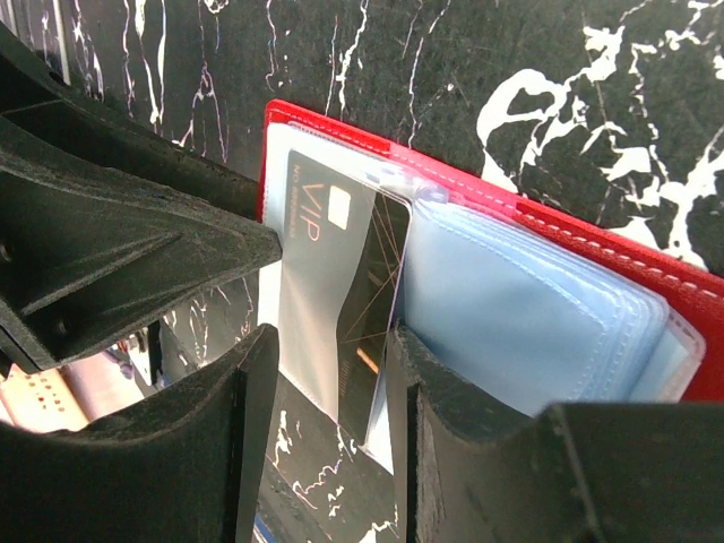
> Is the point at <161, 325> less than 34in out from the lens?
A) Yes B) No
A
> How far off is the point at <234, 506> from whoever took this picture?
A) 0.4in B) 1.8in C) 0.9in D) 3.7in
D
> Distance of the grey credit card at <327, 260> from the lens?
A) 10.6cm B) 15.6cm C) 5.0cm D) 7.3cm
B
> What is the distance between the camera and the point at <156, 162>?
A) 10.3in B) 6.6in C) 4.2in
B
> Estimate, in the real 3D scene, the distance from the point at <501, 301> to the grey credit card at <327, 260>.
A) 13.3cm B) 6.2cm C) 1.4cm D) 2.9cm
B
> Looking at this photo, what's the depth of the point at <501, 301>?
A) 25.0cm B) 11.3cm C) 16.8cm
B
